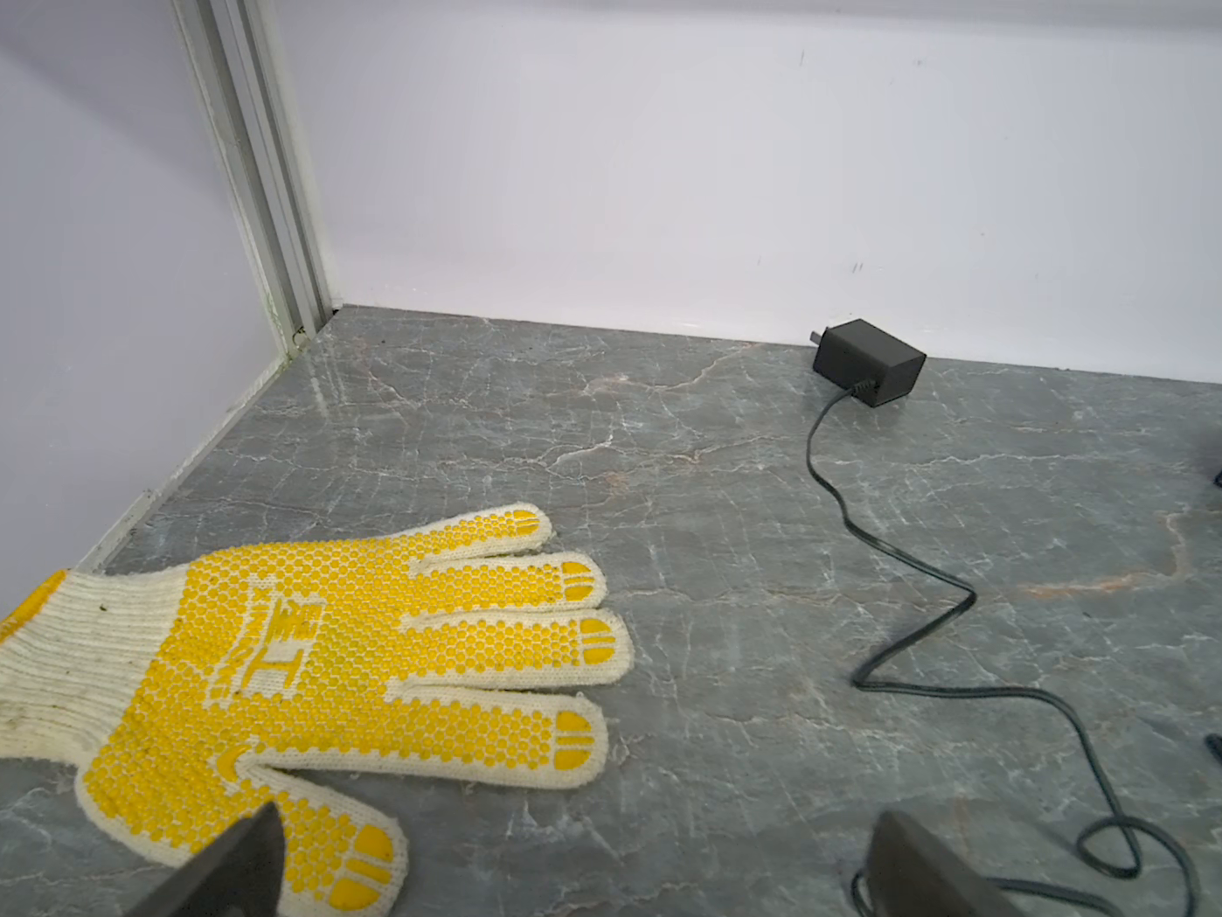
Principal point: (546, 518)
xyz of the glove relative to the camera, in cm, axes x forward, y left, z up. [21.9, 11.3, -5.0]
Determine the vector, in cm, from the camera's origin to the black plug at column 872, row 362, with components along x forward, y left, z up. [34.0, -18.0, 8.3]
